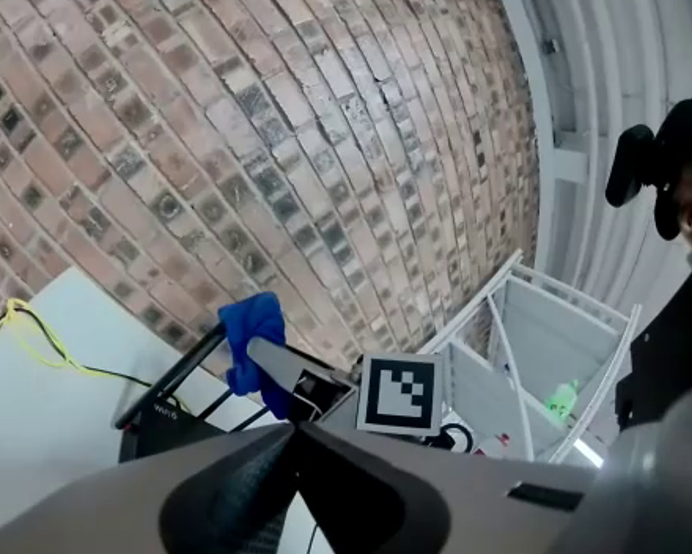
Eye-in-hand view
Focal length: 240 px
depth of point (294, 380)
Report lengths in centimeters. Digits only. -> 20.2
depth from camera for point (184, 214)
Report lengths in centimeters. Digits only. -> 38.4
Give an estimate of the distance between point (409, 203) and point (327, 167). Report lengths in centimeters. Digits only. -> 27.8
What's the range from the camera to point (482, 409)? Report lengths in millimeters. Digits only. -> 1076
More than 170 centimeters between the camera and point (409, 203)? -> Nope
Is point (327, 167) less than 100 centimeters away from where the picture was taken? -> Yep
